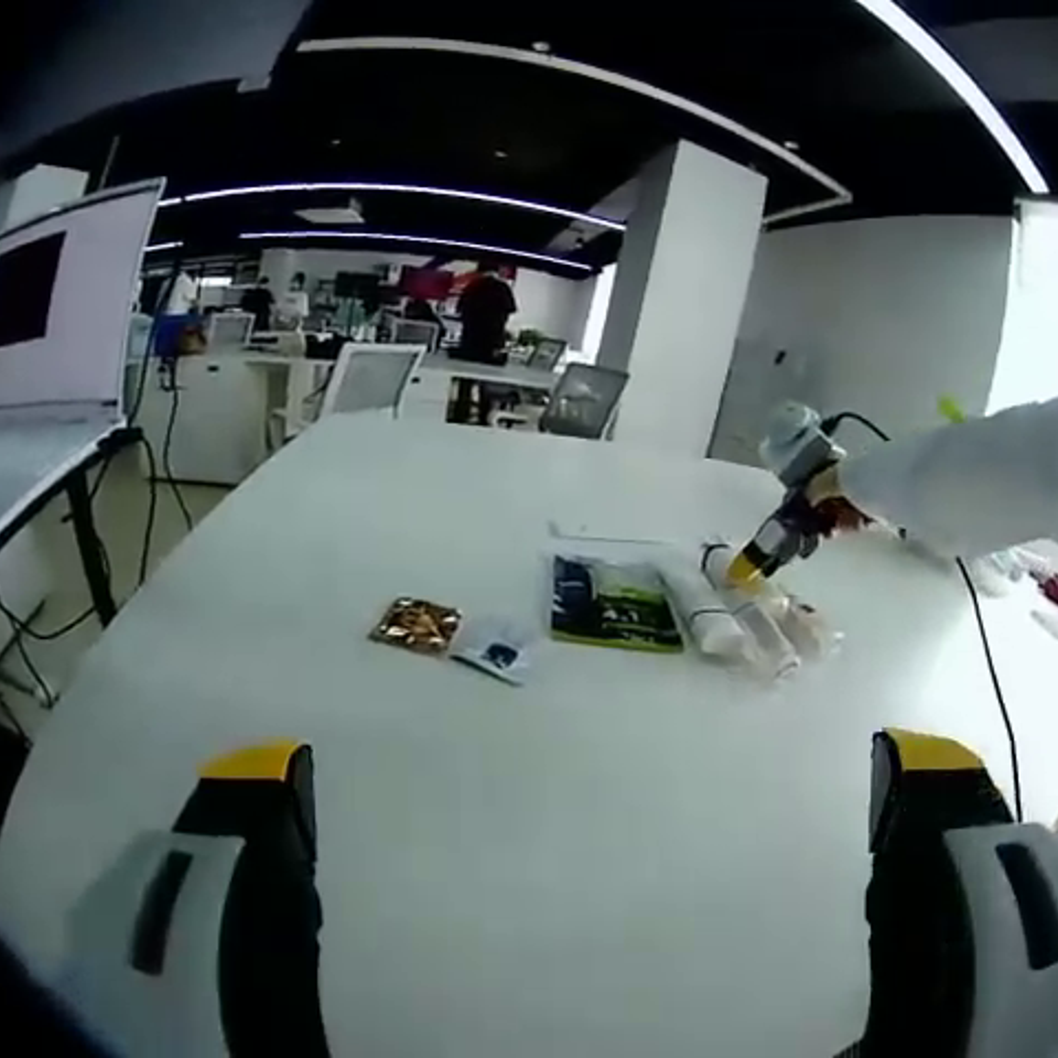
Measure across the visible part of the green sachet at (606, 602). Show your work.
True span: about 12.0 cm
Edges: (552, 597), (673, 609)
Span in the image = sqrt((673 - 552)^2 + (609 - 597)^2) = 122 px
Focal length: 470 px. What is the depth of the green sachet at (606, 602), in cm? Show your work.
Depth = focal length * true span / span in the image = 470 * 12.0 / 122 = 46.2 cm
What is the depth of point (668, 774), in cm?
26.4
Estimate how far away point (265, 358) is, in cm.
188.7
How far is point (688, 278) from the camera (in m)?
2.67
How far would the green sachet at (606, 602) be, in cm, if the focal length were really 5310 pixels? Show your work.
Depth = focal length * true span / span in the image = 5310 * 12.0 / 122 = 522.3 cm
